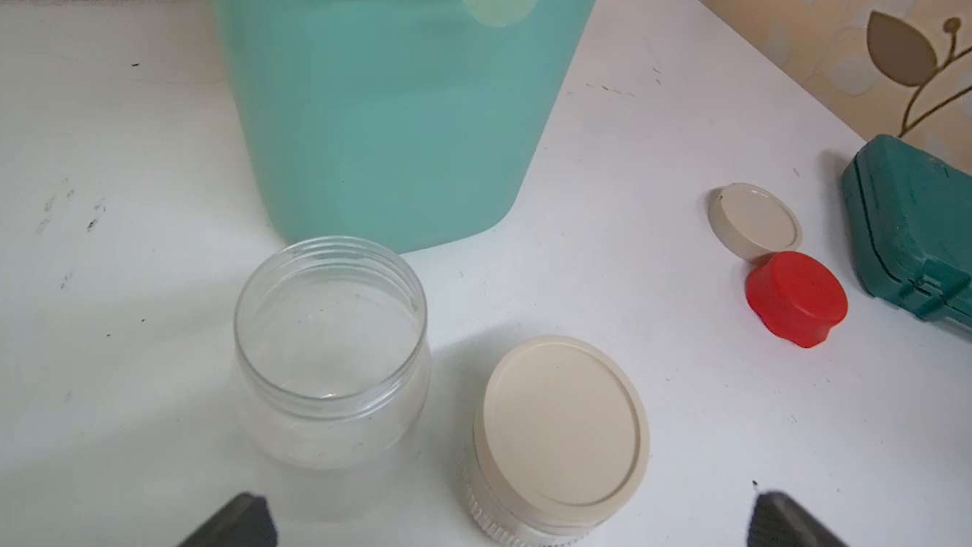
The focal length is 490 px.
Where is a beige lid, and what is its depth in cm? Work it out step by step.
Pixel: (560, 423)
Edges: (475, 431), (647, 431)
Size in the image = 647 − 475 = 172 px
True size ≈ 7.9 cm
Distance from the camera = focal length × true size / size in the image = 490 × 7.9 / 172 = 22.5 cm
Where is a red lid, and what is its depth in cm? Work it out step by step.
Pixel: (797, 299)
Edges: (766, 327), (826, 267)
Size in the image = √((826 − 766)² + (327 − 267)²) = 85 px
True size ≈ 7.0 cm
Distance from the camera = focal length × true size / size in the image = 490 × 7.0 / 85 = 40.4 cm
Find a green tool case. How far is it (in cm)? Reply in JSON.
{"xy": [971, 256], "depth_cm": 40.9}
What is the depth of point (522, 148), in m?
0.309
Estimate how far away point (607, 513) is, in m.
0.200
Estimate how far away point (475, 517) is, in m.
0.251
